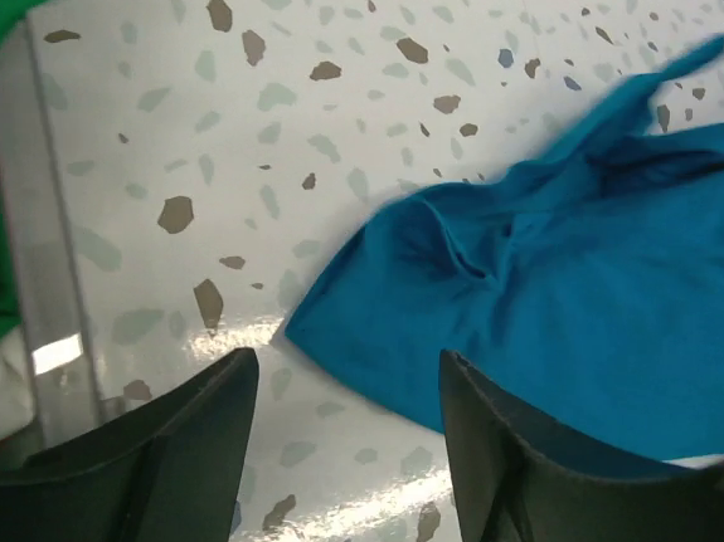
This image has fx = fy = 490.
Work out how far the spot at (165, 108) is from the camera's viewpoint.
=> 234 millimeters.
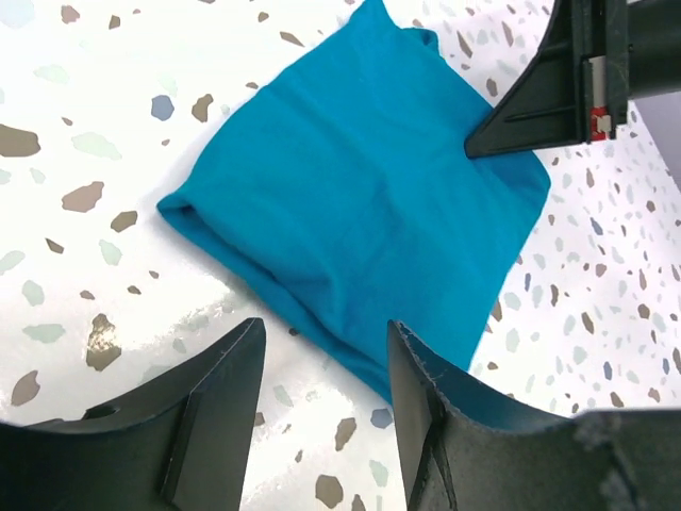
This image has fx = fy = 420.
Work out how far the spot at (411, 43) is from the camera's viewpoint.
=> 310 millimeters.
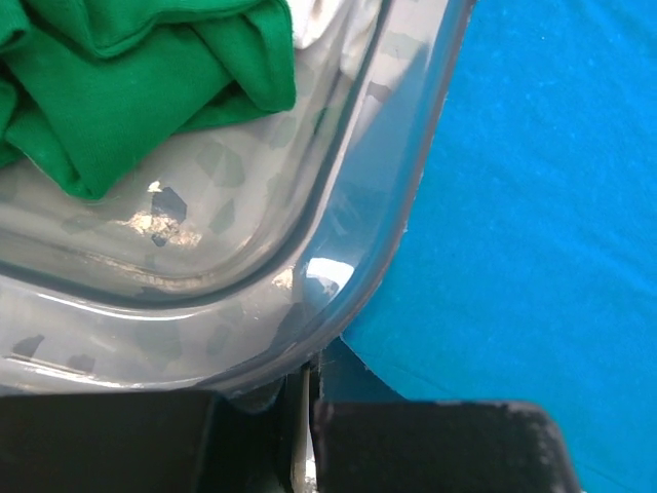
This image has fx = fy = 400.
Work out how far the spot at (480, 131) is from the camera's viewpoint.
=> 184 millimeters.
